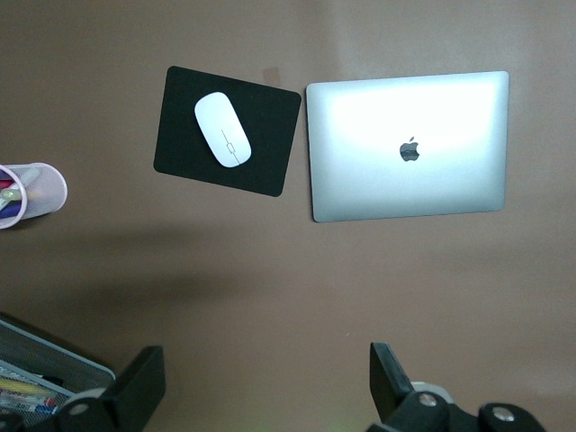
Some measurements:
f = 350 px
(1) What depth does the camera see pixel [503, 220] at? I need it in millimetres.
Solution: about 561 millimetres
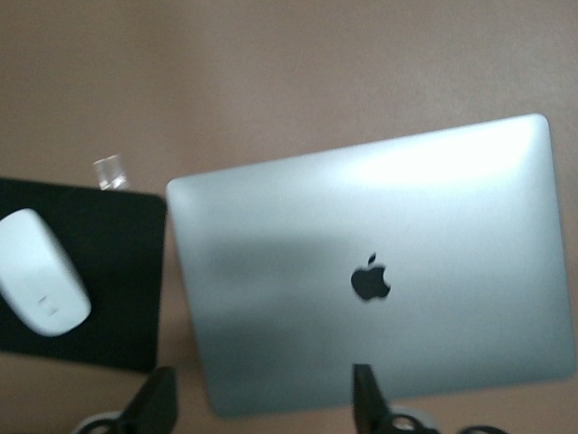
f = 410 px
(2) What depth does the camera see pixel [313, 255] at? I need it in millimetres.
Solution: about 329 millimetres
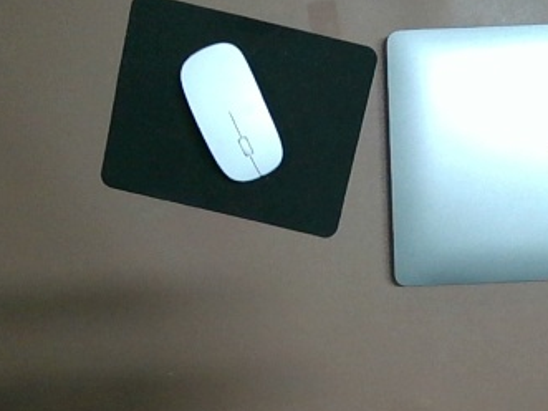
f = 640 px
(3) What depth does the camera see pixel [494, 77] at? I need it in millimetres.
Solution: about 522 millimetres
